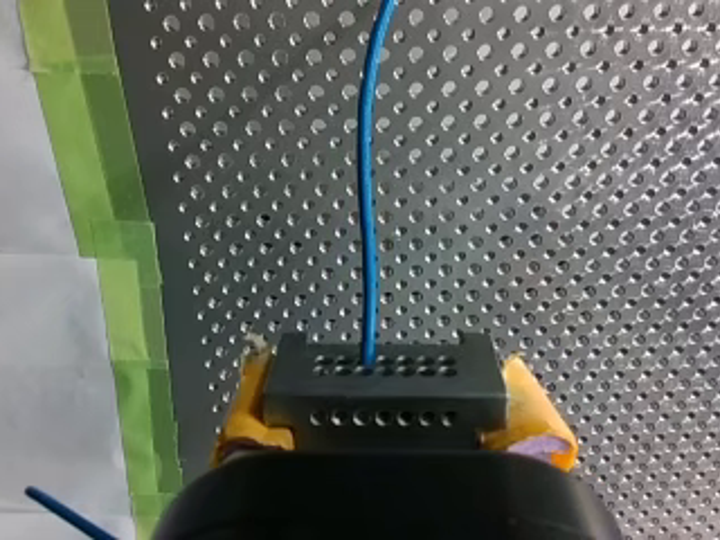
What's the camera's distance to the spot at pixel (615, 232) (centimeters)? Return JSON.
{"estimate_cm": 44.9}
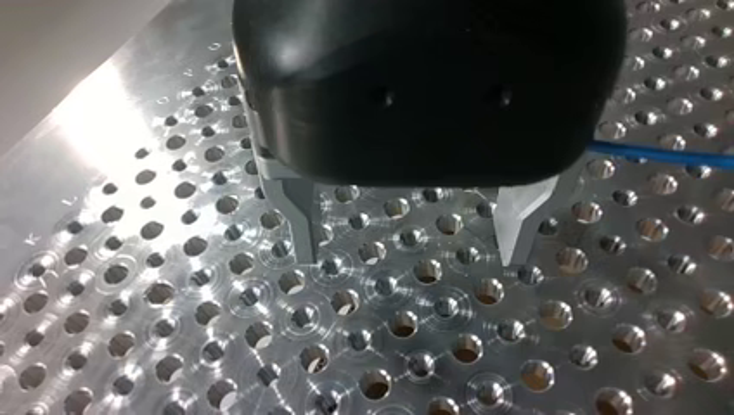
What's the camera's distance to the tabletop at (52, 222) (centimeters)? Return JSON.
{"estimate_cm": 20.4}
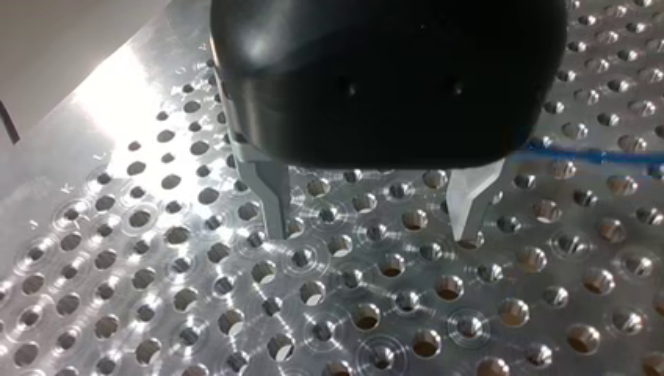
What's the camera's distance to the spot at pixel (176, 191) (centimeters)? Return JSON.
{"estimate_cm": 19.7}
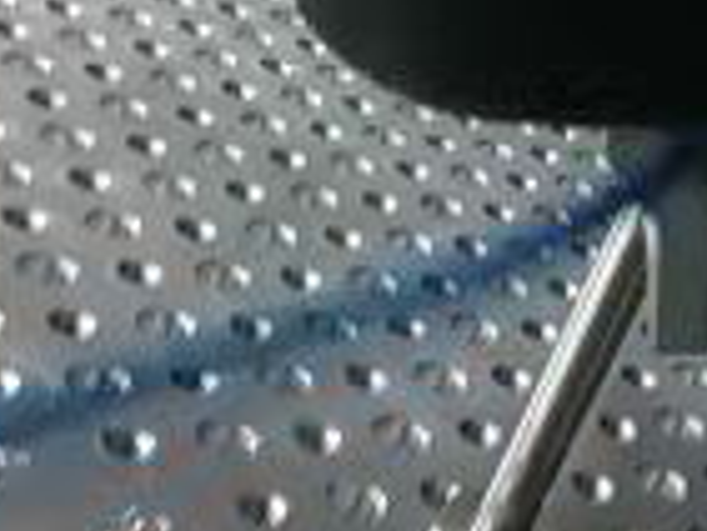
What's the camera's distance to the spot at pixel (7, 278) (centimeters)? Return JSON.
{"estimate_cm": 23.9}
